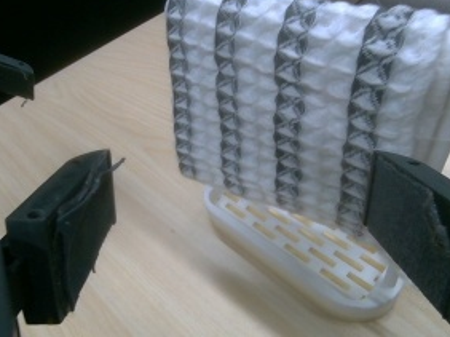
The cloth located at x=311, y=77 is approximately 135 millimeters in width.
